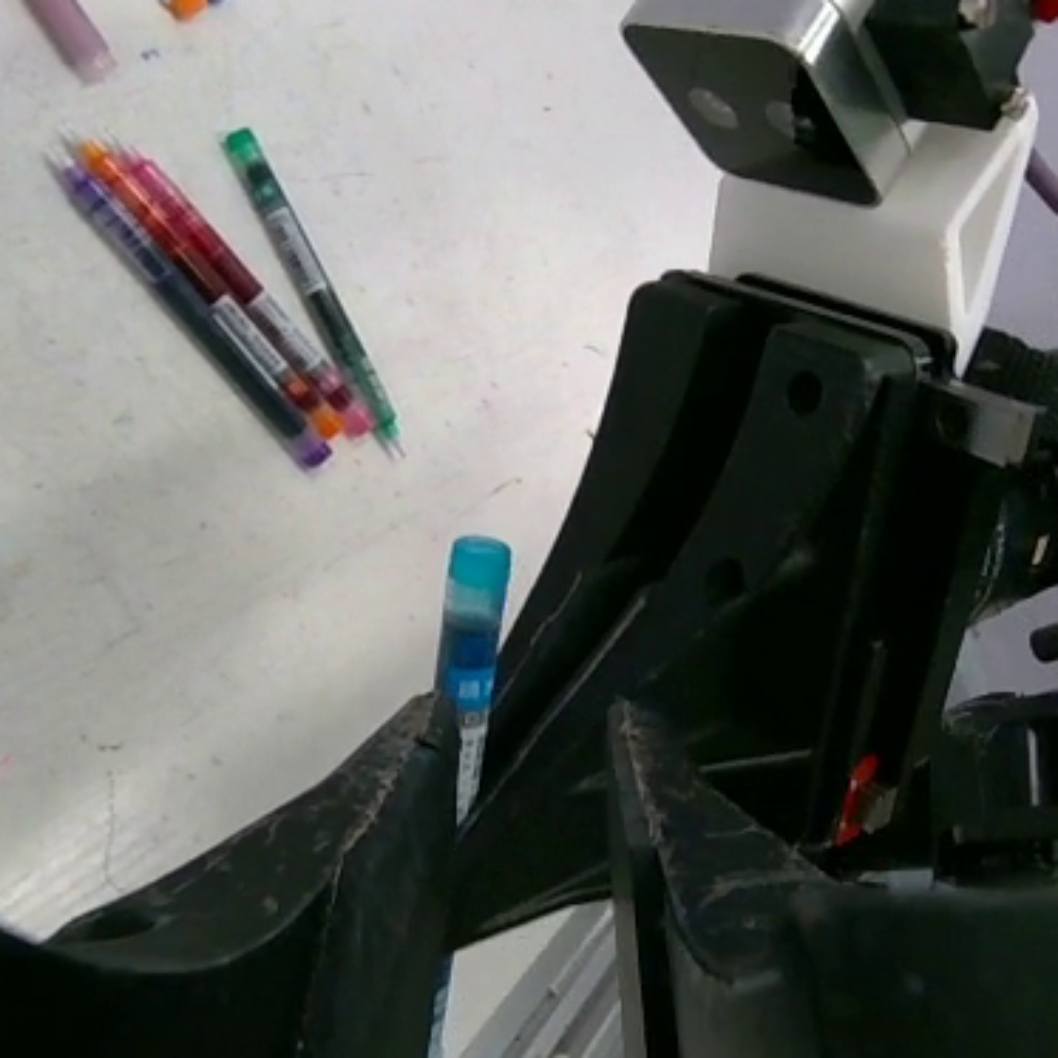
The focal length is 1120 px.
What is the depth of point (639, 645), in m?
0.189
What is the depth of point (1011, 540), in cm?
22.2
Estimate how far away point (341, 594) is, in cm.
37.9
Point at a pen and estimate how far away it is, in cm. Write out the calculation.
Position in the image: (242, 148)
Opposite edges: (234, 131), (399, 451)
Size in the image = sqrt((399 - 234)**2 + (451 - 131)**2) = 360 px
True size ~ 12.2 cm
Distance = focal length * true size / size in the image = 1120 * 12.2 / 360 = 38.0 cm
